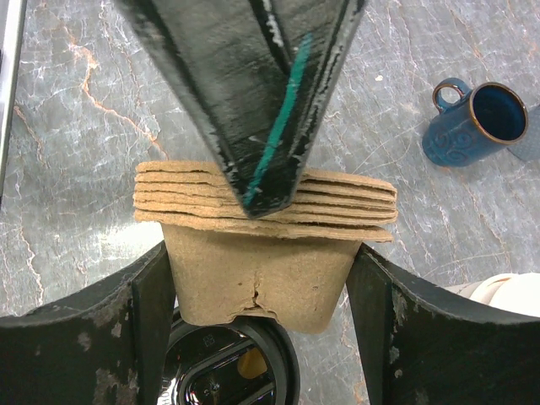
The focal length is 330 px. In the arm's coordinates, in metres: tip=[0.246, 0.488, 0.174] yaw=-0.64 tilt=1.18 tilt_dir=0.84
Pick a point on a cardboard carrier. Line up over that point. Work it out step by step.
Cardboard carrier: at (278, 266)
Where the gripper would land: (264, 249)
Offset right in the image ≈ -0.002 m
Offset up in the image ≈ -0.011 m
Image right, in the arm's axes = (cos(yaw), sin(yaw)) = (cos(-0.64), sin(-0.64)) = (0.802, -0.597)
Image up, in the arm's axes = (-sin(yaw), cos(yaw)) = (0.597, 0.802)
Move = offset right × image right + offset up × image up = -0.002 × (0.802, -0.597) + (-0.011) × (0.597, 0.802) = (-0.008, -0.008) m
Goal = tip + move = (0.246, 0.488) + (-0.008, -0.008) = (0.238, 0.480) m
Length of the move = √((-0.008)² + (-0.008)²) = 0.011 m
Lined up before the move (within 0.02 m)? 0.011 < 0.02, so yes
